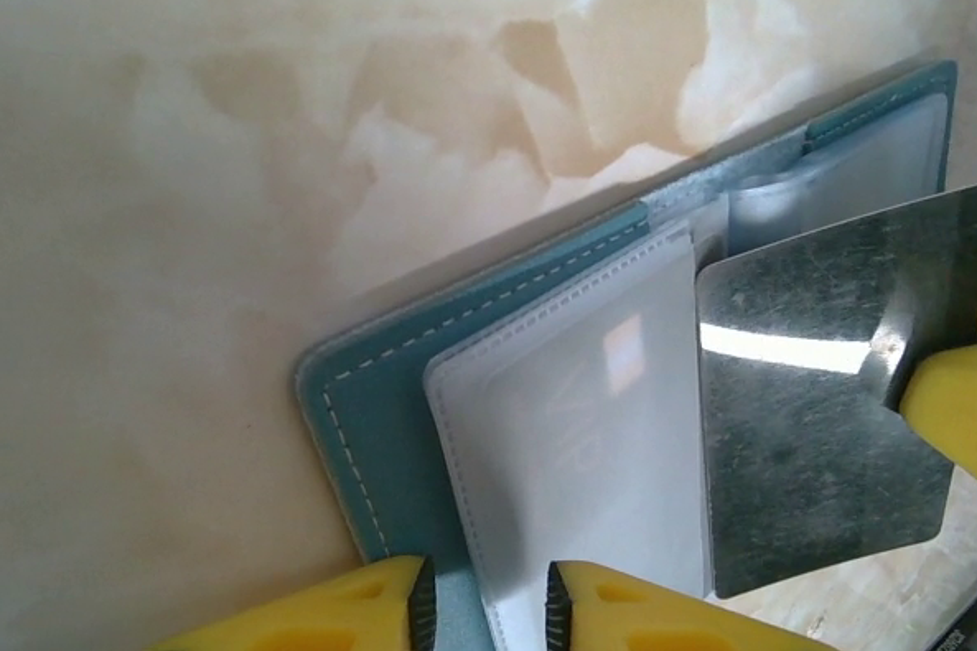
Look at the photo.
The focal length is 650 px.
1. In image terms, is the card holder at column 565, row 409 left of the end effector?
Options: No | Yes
No
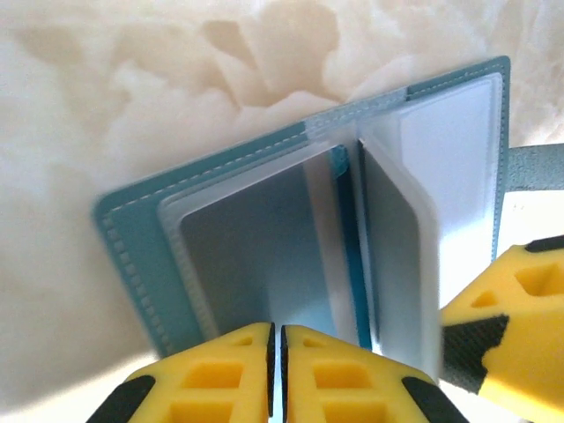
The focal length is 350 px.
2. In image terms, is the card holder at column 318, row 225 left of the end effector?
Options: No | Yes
No
